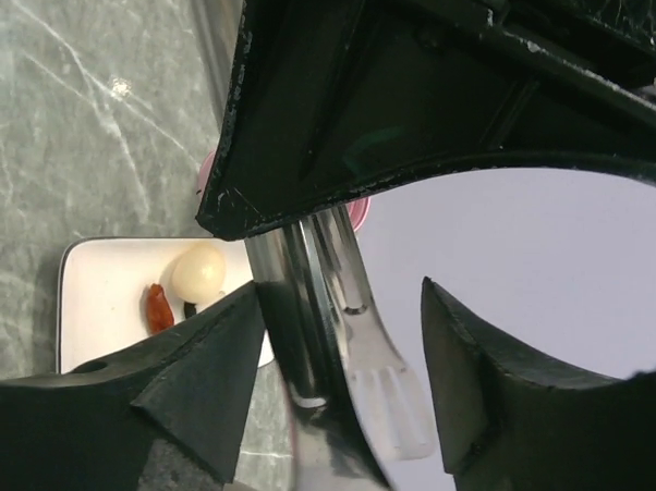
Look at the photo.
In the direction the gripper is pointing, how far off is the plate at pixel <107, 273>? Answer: roughly 12.7cm
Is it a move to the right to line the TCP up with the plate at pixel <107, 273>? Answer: no
